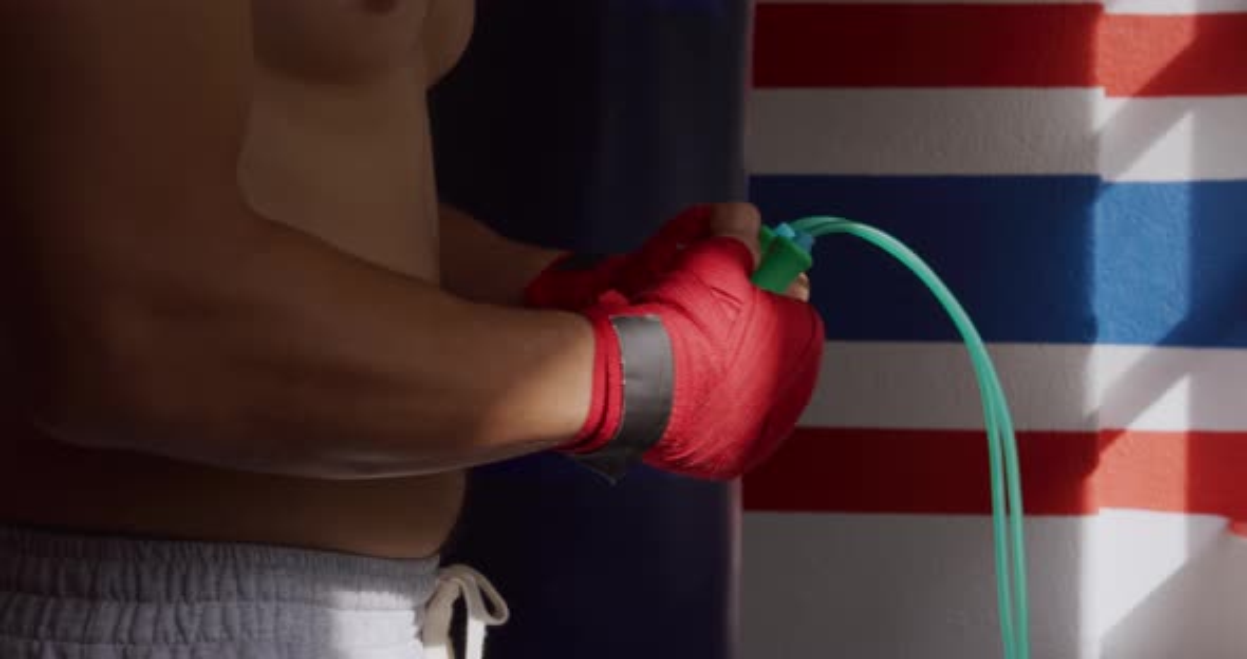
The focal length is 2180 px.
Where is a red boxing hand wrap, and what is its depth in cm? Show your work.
Position in the image: (698, 368)
Opposite edges: (584, 461), (787, 298)
Size in pixels = sqrt((787 - 584)^2 + (461 - 298)^2) = 260 px
Physical size: about 13.0 cm
Depth = focal length * physical size / size in pixels = 2180 * 13.0 / 260 = 109.0 cm
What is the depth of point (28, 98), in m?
0.87
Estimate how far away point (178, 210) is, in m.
0.90
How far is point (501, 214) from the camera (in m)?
1.45
